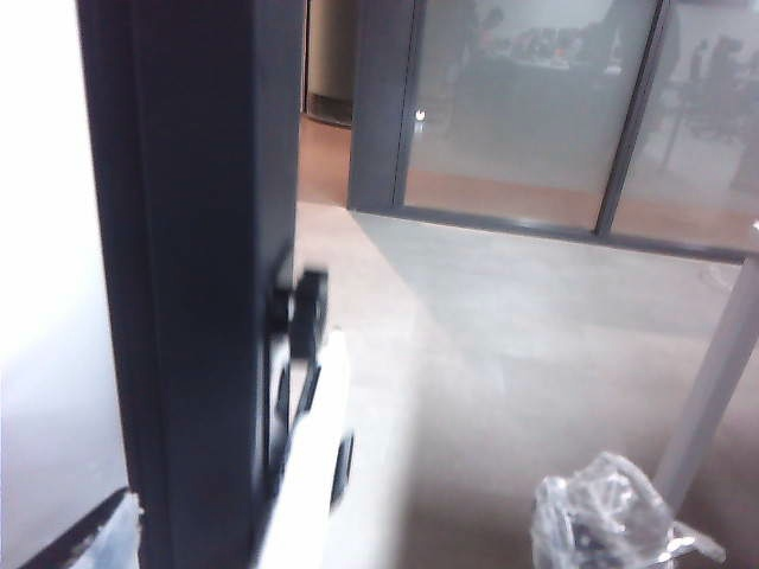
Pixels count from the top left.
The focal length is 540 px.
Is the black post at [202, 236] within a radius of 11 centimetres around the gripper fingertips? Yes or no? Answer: Yes.
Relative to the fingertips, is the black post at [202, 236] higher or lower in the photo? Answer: Higher.
